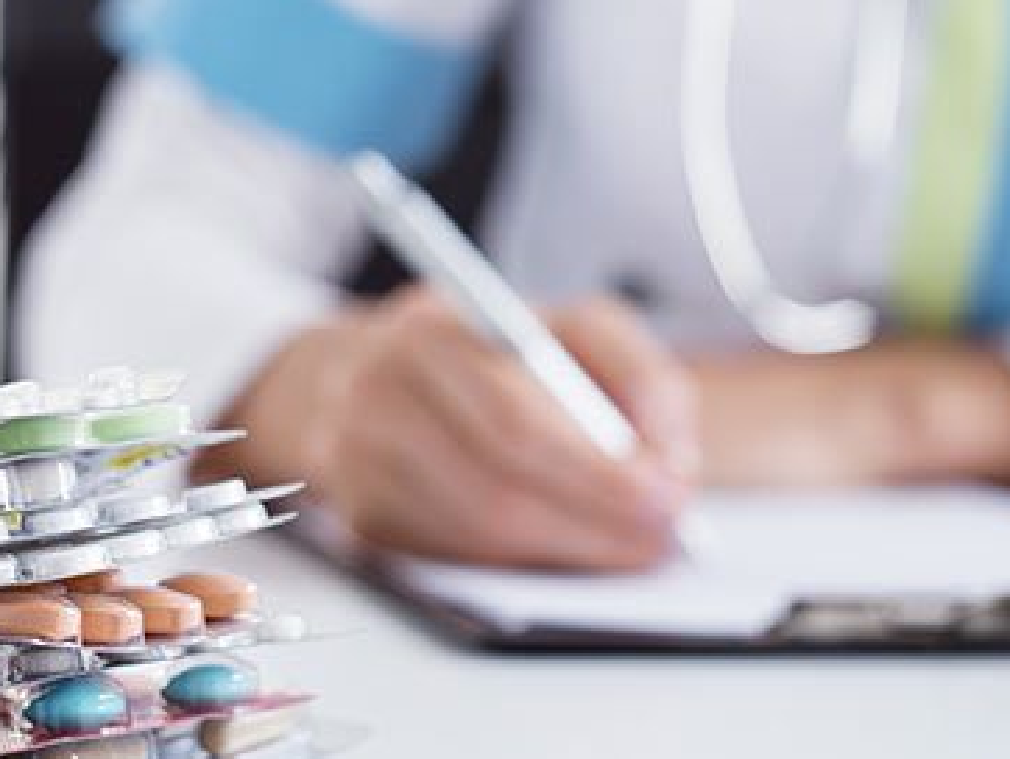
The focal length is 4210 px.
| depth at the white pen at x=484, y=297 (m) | 1.04 |
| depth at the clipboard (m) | 1.00 |
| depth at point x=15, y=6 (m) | 1.49 |
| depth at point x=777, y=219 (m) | 1.38 |
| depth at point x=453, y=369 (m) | 1.08 |
